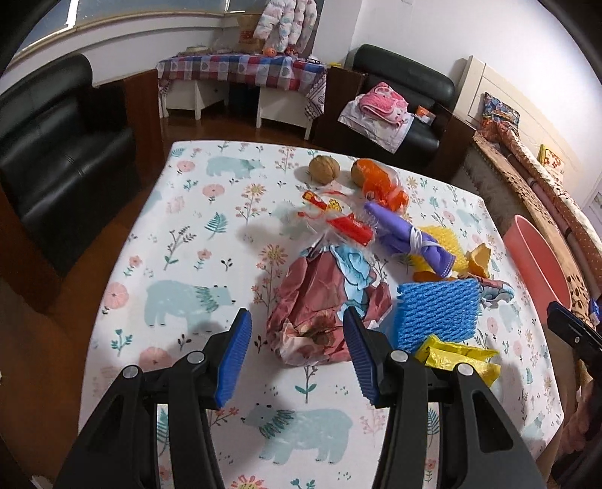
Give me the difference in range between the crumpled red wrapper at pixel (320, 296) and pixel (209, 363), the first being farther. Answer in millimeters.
58 mm.

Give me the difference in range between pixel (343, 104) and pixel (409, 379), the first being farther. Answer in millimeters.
1037 mm.

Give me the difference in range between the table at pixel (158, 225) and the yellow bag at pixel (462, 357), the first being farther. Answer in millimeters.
47 mm.

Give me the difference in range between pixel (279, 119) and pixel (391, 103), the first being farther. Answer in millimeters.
317 mm.

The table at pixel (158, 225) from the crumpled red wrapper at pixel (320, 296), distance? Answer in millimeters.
153 mm.

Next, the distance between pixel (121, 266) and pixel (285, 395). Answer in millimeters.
151 mm.

